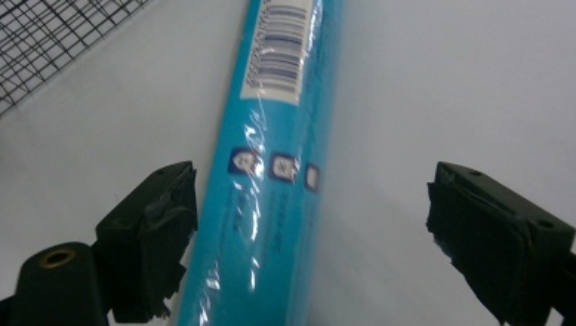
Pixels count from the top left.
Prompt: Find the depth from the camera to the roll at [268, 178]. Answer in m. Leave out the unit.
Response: 0.128

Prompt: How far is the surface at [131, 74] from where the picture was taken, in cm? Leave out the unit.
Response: 22.3

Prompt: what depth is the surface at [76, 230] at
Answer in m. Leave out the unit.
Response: 0.190

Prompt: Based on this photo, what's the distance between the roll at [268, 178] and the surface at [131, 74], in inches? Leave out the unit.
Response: 6.1

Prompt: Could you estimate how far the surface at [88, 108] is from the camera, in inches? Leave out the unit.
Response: 8.5

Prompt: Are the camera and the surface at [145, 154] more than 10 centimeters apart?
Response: yep

